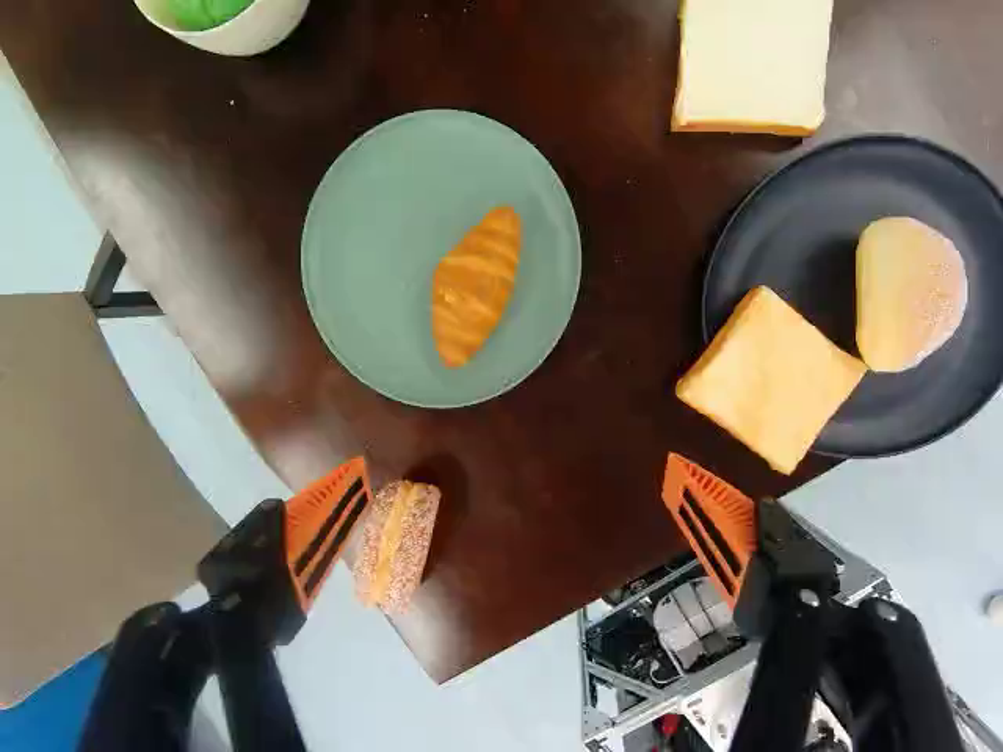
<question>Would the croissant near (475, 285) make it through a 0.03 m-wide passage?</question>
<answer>No.</answer>
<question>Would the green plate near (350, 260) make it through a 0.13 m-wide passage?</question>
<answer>No.</answer>
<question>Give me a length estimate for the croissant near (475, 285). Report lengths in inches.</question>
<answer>Around 5.0 in.</answer>
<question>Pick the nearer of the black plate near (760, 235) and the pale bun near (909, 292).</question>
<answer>The pale bun.</answer>
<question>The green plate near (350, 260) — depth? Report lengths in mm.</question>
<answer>Around 343 mm.</answer>
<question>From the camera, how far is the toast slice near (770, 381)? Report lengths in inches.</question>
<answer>Around 11.6 in.</answer>
